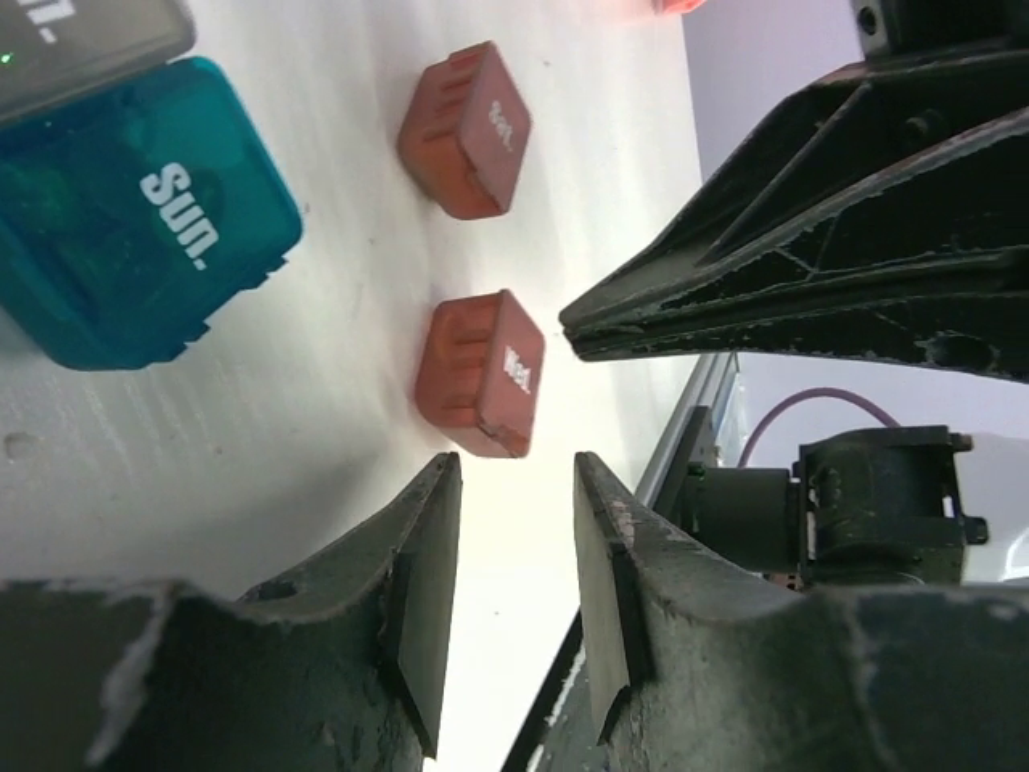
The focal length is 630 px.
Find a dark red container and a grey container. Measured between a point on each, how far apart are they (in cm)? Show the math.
Dark red container: at (476, 390), depth ≈ 14.9 cm
Grey container: at (66, 49), depth ≈ 6.9 cm
Difference in the image plane ≈ 5.6 cm
Depth difference = 14.9 − 6.9 = 8.0 cm
Straight-line distance = √(difference in the image plane² + depth difference²) = √(5.6² + 8.0²) = 9.8 cm
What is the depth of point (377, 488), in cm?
14.7
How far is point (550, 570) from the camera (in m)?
0.231
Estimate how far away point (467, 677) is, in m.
0.178
